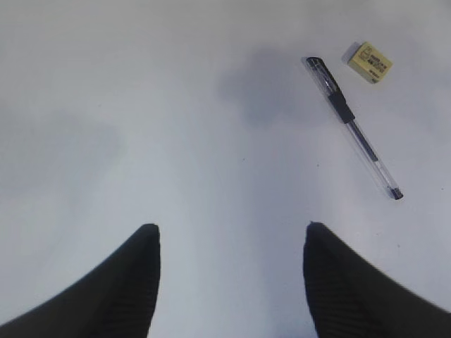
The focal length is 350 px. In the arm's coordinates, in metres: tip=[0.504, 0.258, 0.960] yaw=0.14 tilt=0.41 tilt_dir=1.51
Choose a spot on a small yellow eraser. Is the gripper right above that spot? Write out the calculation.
Small yellow eraser: pixel (368, 61)
Going straight down, the gripper lands at: (211, 200)
Gap right in the picture ≈ 0.139 m
Gap up in the picture ≈ 0.125 m
Picture right, in the arm's axes = (cos(yaw), sin(yaw)) = (cos(0.14), sin(0.14)) = (0.990, 0.140)
Picture up, in the arm's axes = (-sin(yaw), cos(yaw)) = (-0.140, 0.990)
Move = gap right · picture right + gap up · picture up = 0.139 · (0.990, 0.140) + 0.125 · (-0.140, 0.990) = (0.120, 0.143) m
Goal = tip + move = (0.504, 0.258) + (0.120, 0.143) = (0.624, 0.401) m
Length of the move = √(0.120² + 0.143²) = 0.187 m
Lined up (within 0.02 m)? 0.187 ≥ 0.02, so no
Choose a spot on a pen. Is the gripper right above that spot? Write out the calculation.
Pen: pixel (323, 77)
Going straight down, the gripper lands at: (211, 200)
Gap right in the picture ≈ 0.099 m
Gap up in the picture ≈ 0.111 m
Picture right, in the arm's axes = (cos(yaw), sin(yaw)) = (cos(0.14), sin(0.14)) = (0.990, 0.140)
Picture up, in the arm's axes = (-sin(yaw), cos(yaw)) = (-0.140, 0.990)
Move = gap right · picture right + gap up · picture up = 0.099 · (0.990, 0.140) + 0.111 · (-0.140, 0.990) = (0.082, 0.124) m
Goal = tip + move = (0.504, 0.258) + (0.082, 0.124) = (0.586, 0.382) m
Length of the move = √(0.082² + 0.124²) = 0.149 m
Lined up (within 0.02 m)? 0.149 ≥ 0.02, so no
